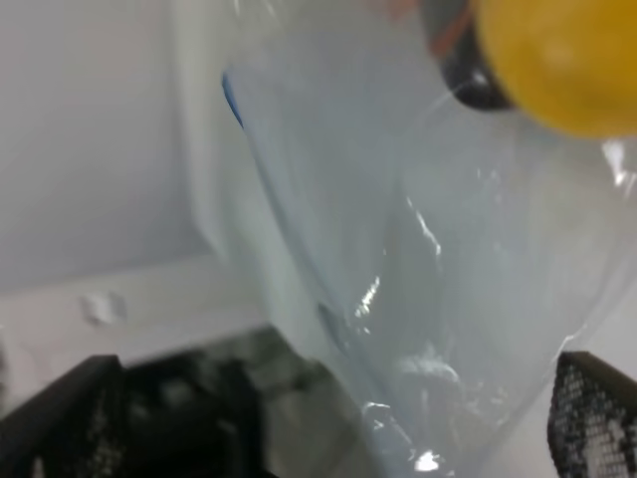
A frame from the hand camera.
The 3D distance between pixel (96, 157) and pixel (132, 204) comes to 0.07 metres.
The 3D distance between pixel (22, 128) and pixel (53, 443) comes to 0.51 metres.
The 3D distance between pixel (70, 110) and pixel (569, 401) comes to 0.53 metres.
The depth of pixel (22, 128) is 0.54 metres.
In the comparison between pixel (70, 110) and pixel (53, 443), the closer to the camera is pixel (53, 443).
